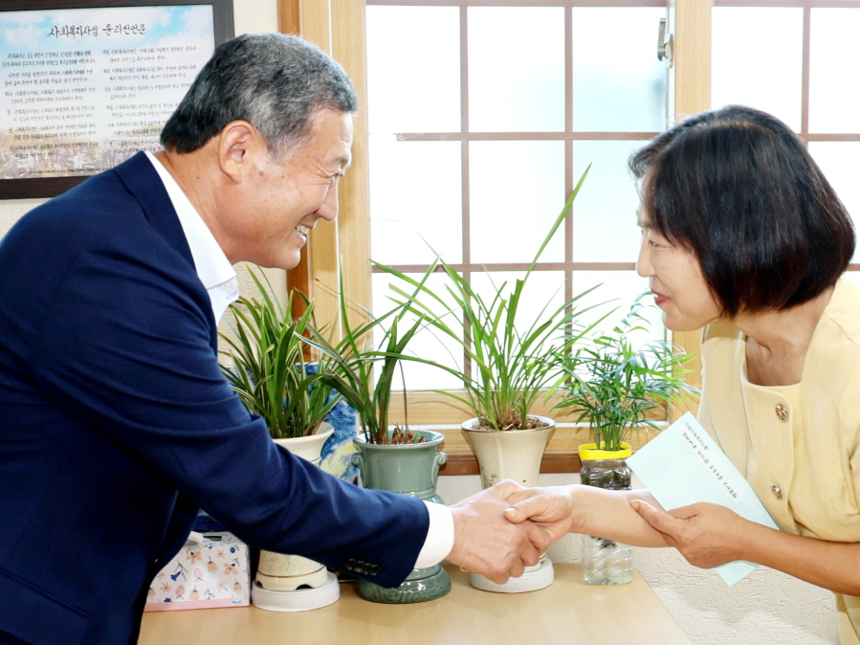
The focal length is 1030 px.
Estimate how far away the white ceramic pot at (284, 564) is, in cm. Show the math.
Opposite edges: (296, 436), (292, 591)
True size: about 29.0 cm
Size in the image = sqrt((296 - 292)^2 + (591 - 436)^2) = 155 px
Depth = focal length * true size / size in the image = 1030 * 29.0 / 155 = 192.7 cm
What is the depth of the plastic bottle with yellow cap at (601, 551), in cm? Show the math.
Opposite edges: (604, 449), (605, 584)
True size: about 26.6 cm
Size in the image = sqrt((605 - 604)^2 + (584 - 449)^2) = 135 px
Depth = focal length * true size / size in the image = 1030 * 26.6 / 135 = 202.9 cm
